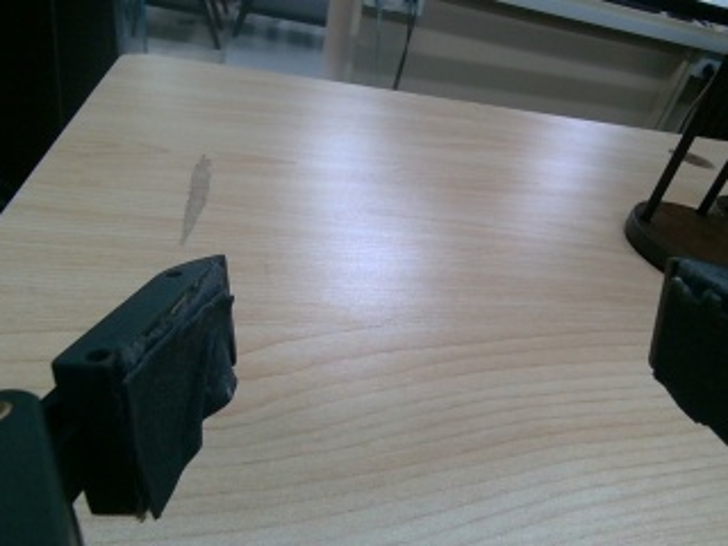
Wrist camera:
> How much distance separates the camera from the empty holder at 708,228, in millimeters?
313 millimeters from the camera.
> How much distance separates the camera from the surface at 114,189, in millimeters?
247 millimeters from the camera.
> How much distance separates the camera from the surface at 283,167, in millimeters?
300 millimeters from the camera.
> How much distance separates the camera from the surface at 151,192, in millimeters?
251 millimeters from the camera.
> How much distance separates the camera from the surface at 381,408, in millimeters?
165 millimeters from the camera.
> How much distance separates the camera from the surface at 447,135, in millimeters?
404 millimeters from the camera.
